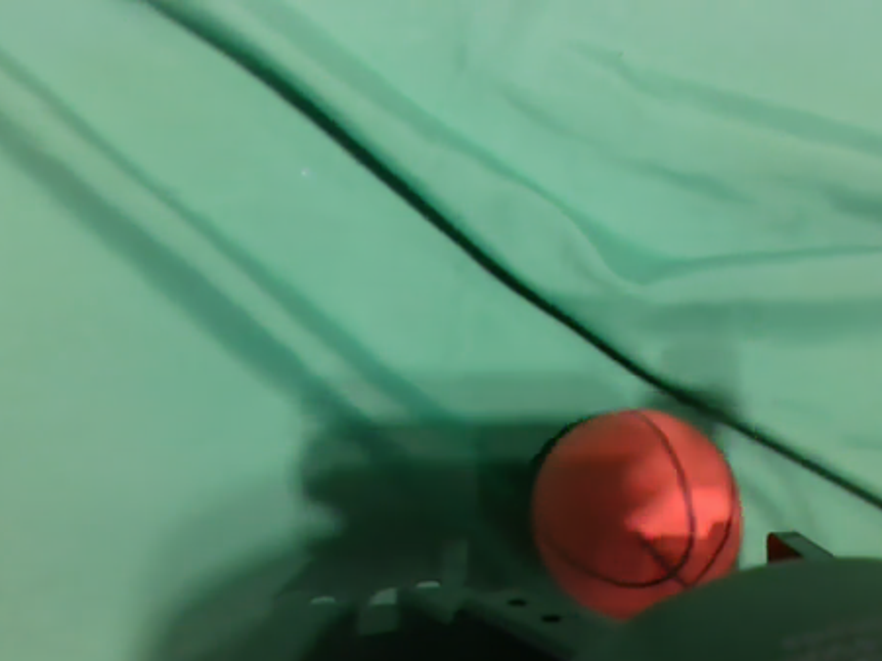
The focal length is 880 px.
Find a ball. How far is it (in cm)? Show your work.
Pixel: (638, 521)
Edge pixels: (539, 549), (726, 465)
Apparent span = √((726 - 539)² + (549 - 465)²) = 205 px
True span ≈ 5.7 cm
Distance from the camera = focal length · true span / apparent span = 880 · 5.7 / 205 = 24.5 cm
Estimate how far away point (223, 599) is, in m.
0.268
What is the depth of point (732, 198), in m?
0.287
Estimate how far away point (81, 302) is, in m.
0.256
